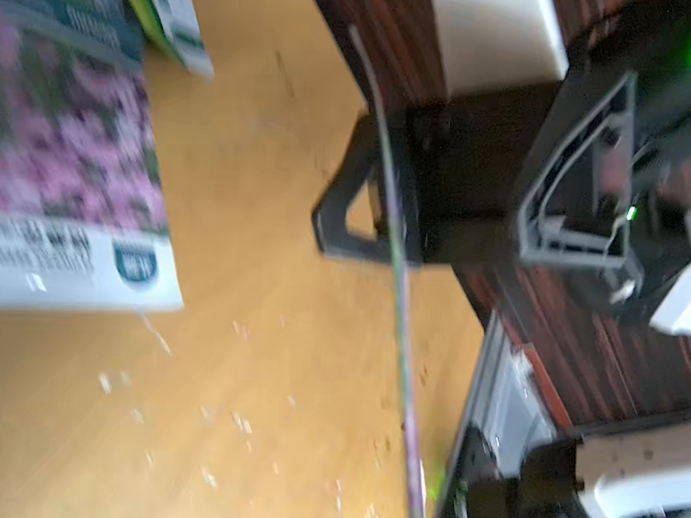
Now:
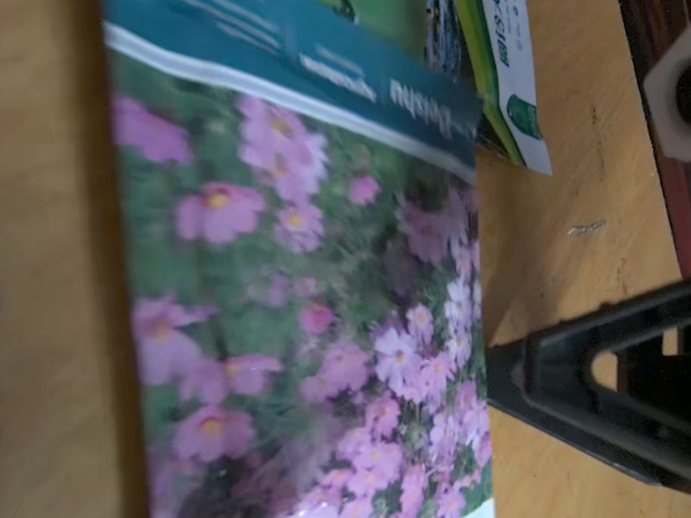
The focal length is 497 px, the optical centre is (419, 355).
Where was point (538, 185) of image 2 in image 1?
[210, 85]
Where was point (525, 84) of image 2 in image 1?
[187, 23]
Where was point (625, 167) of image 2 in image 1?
[322, 96]
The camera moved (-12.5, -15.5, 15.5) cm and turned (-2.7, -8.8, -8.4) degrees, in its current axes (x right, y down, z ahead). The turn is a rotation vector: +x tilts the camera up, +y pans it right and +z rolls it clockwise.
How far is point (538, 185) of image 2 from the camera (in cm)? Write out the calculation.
In image 1: (210, 85)
Lens distortion: small, but non-square pixels can throw off triangulation
Depth ~ 23.1 cm
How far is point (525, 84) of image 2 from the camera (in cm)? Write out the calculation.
In image 1: (187, 23)
Lens distortion: small, but non-square pixels can throw off triangulation
Depth ~ 21.9 cm
